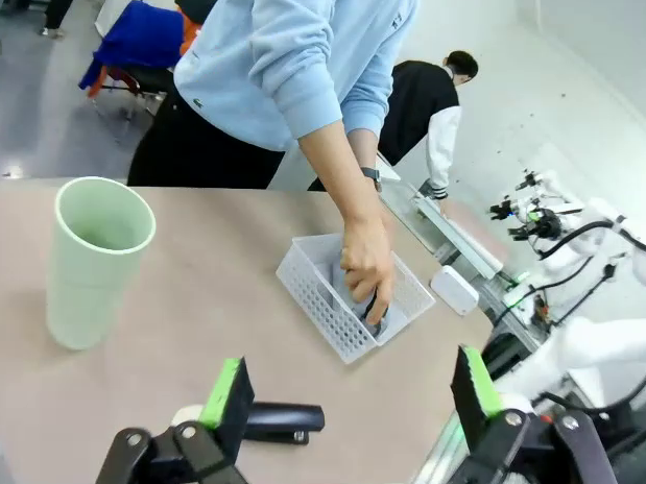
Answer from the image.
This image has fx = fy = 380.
By my estimate, the point at <568, 288> is 2.39 m from the camera.
Seen from the camera, the point at <468, 195> lies at a depth of 3.05 m.
The distance from the camera to the point at <625, 101> is 2.16 m.
The estimated distance from the point at <518, 141> to the point at <229, 309> is 2.96 m.
The distance from the point at <468, 195> to the point at <423, 249> is 2.12 m.
Between the point at <518, 141> and the point at <338, 187>, the one that lies farther from the camera is the point at <518, 141>.
